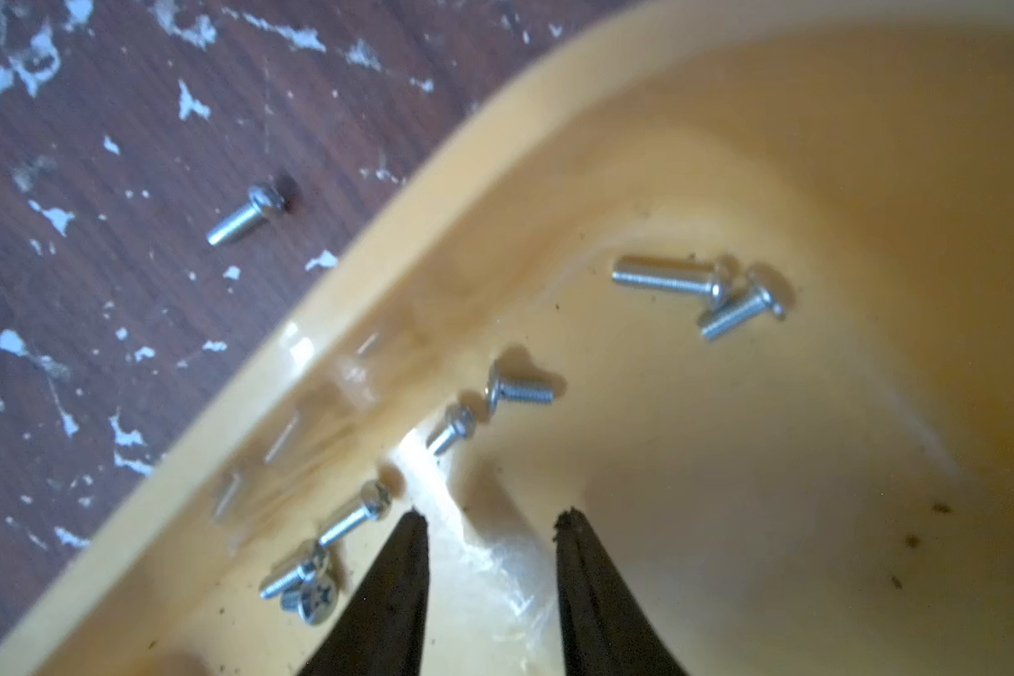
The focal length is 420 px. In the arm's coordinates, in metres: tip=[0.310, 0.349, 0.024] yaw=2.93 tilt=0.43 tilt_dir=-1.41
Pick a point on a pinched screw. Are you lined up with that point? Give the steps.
Pinched screw: pixel (457, 425)
Going straight down, the gripper lands at: (496, 509)
Offset right in the picture ~ -0.010 m
Offset up in the picture ~ 0.020 m
Picture right, in the arm's axes = (cos(yaw), sin(yaw)) = (cos(2.93), sin(2.93)) = (-0.978, 0.210)
Picture up, in the arm's axes = (-sin(yaw), cos(yaw)) = (-0.210, -0.978)
Move = offset right * picture right + offset up * picture up = -0.010 * (-0.978, 0.210) + 0.020 * (-0.210, -0.978) = (0.006, -0.022) m
Goal = tip + move = (0.310, 0.349) + (0.006, -0.022) = (0.316, 0.327) m
Distance to move = sqrt(0.006**2 + (-0.022)**2) = 0.023 m
Lined up (within 0.02 m)? 0.023 >= 0.02, so no
